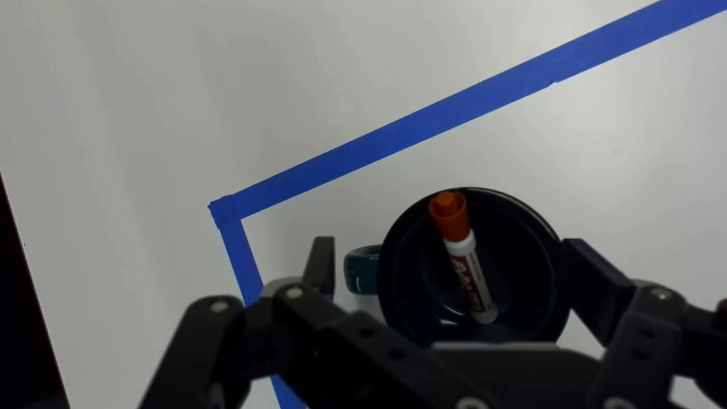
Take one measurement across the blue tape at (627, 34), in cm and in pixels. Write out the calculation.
Physical span ≈ 2.3 cm
Edge pixels: (472, 85), (485, 113)
Apparent span = √((485 - 472)² + (113 - 85)²) = 31 px
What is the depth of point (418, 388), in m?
0.073
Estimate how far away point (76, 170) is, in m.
0.415
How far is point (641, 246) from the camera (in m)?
0.278
